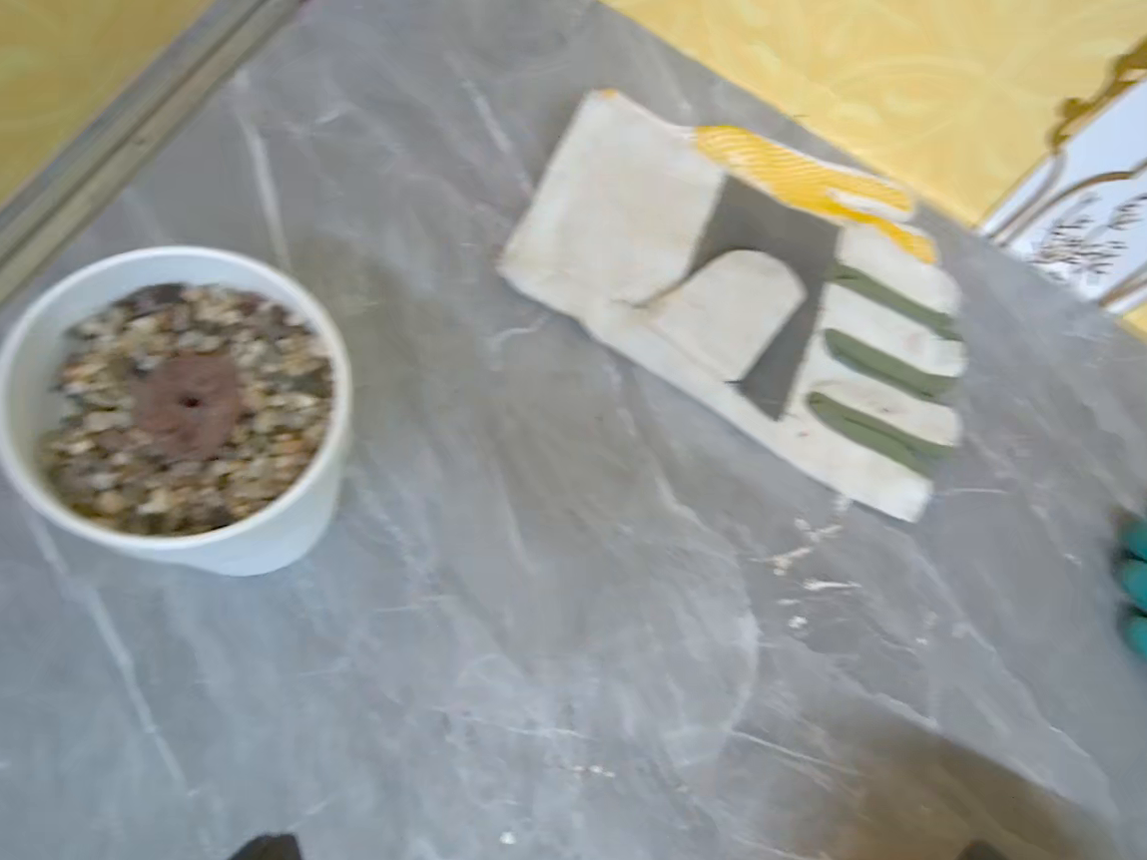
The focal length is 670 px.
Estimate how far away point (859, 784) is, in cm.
30.4
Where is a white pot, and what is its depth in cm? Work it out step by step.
Location: (305, 510)
Edges: (140, 558), (202, 248)
Size in the image = √((202 − 140)² + (558 − 248)²) = 316 px
Physical size ≈ 9.6 cm
Distance from the camera = focal length × physical size / size in the image = 670 × 9.6 / 316 = 20.4 cm
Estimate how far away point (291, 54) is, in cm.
35.0
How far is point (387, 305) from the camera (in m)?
0.32
